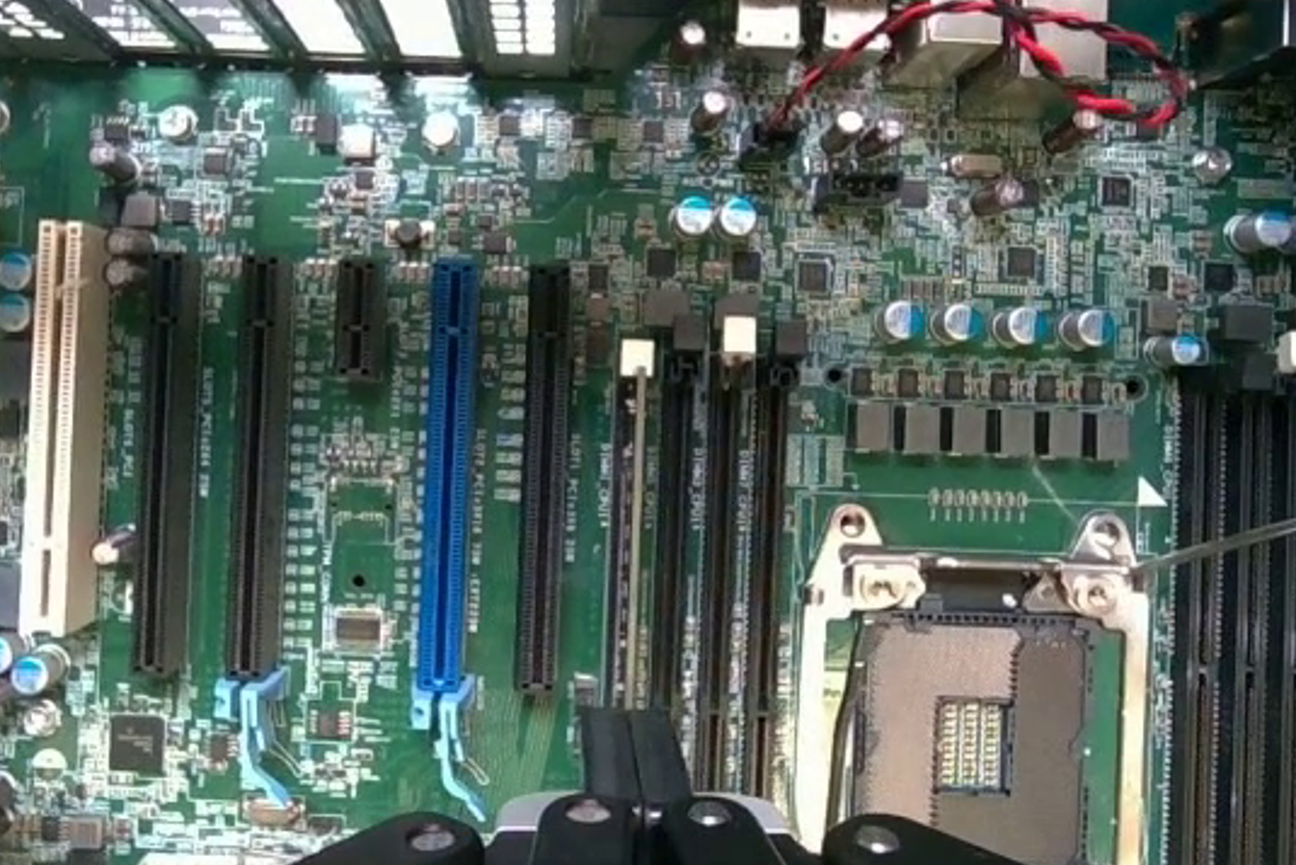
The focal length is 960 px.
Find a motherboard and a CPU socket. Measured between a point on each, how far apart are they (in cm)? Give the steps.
Motherboard: at (505, 127), depth ~ 21.1 cm
CPU socket: at (970, 706), depth ~ 20.7 cm
Difference in the image plane ~ 16.3 cm
Depth difference = 21.1 - 20.7 = 0.4 cm
Distance = sqrt(difference in the image plane**2 + depth difference**2) = sqrt(16.3**2 + 0.4**2) = 16.3 cm
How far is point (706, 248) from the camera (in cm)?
21.1
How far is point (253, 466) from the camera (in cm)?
20.2
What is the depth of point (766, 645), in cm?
20.5
